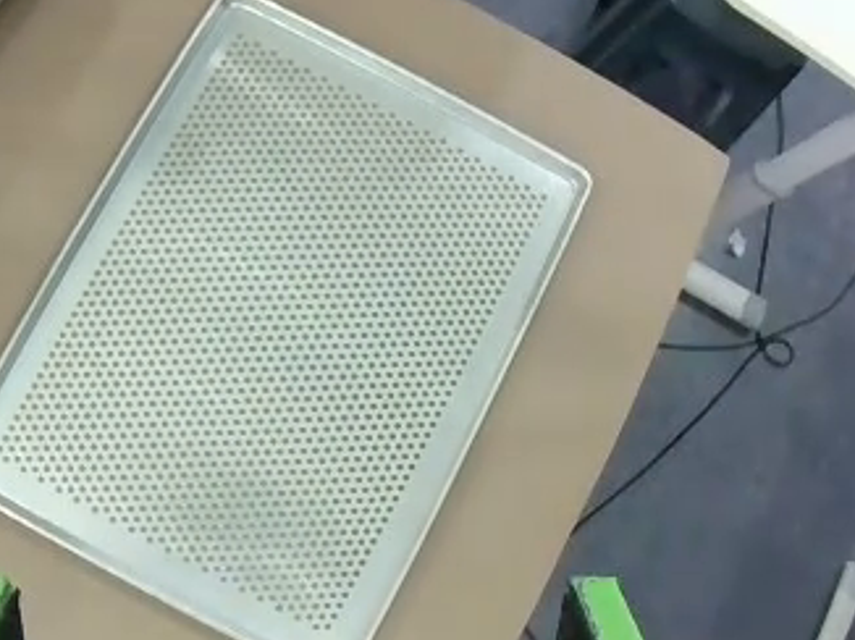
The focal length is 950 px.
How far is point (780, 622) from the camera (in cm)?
154.3
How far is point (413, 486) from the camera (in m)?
0.63
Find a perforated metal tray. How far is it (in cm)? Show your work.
Pixel: (276, 318)
Endpoints: (137, 589), (413, 73)
Size in the image = sqrt((413 - 137)**2 + (589 - 73)**2) = 585 px
Physical size ~ 41.2 cm
Depth = focal length * physical size / size in the image = 950 * 41.2 / 585 = 66.9 cm
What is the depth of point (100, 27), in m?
0.67
